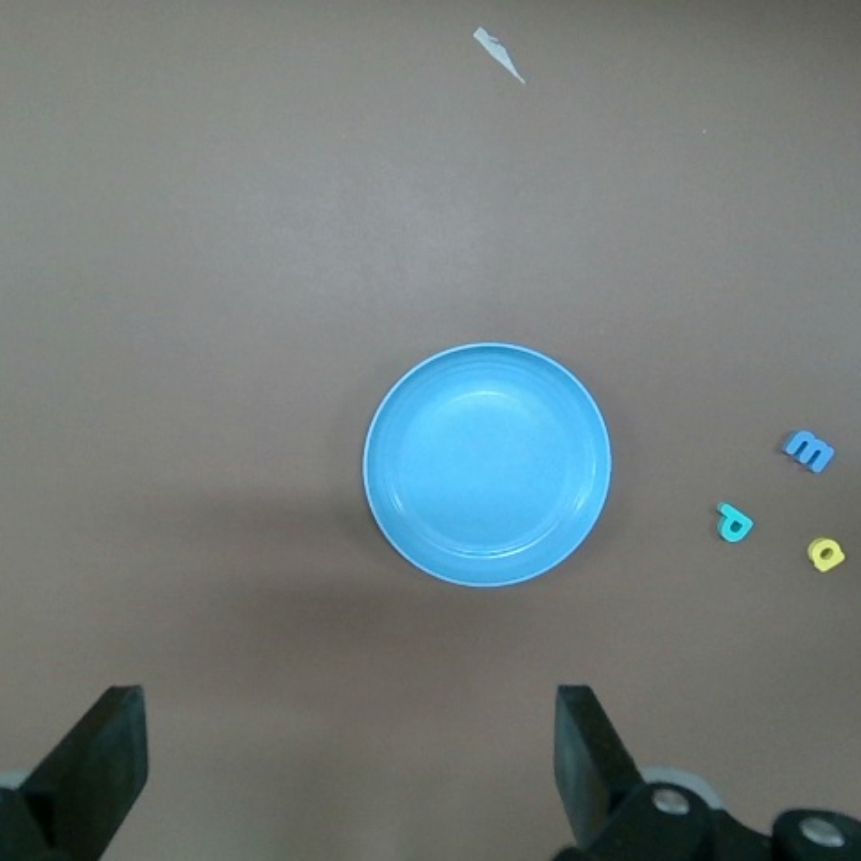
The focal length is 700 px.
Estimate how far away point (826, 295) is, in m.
0.567
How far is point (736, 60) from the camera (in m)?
0.544
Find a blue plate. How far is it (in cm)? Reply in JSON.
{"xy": [488, 443], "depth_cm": 57.1}
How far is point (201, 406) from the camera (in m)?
0.572
